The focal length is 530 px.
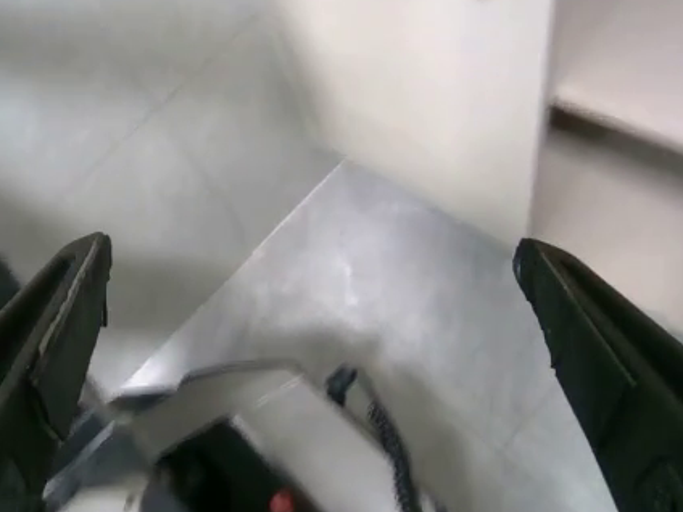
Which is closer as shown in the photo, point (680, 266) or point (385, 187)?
point (680, 266)

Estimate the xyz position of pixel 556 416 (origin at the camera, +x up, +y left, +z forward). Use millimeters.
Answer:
(-224, -297, 773)

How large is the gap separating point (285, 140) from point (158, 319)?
40.1 centimetres

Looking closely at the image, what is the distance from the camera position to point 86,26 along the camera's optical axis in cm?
57.7

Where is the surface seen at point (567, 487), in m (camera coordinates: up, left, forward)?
(-0.306, -0.295, 0.730)

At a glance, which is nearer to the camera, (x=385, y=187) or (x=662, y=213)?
(x=662, y=213)

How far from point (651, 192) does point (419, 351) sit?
0.381 m

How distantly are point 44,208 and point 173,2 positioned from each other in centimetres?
31.5

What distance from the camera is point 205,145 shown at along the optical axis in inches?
31.76

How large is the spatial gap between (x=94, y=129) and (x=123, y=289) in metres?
0.293

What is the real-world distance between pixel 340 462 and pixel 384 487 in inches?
2.18

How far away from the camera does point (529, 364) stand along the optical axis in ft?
2.666

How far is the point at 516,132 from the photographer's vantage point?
57.1 cm

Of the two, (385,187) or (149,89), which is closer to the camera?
(149,89)

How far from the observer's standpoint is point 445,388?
0.824 m

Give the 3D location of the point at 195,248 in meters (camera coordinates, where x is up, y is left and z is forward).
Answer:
(0.013, 0.259, 0.915)

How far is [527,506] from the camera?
2.396ft

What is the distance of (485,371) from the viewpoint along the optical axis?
2.695 feet

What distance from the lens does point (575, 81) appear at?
49.8cm

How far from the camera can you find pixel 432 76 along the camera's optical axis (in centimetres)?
59.5

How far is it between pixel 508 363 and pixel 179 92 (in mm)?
621
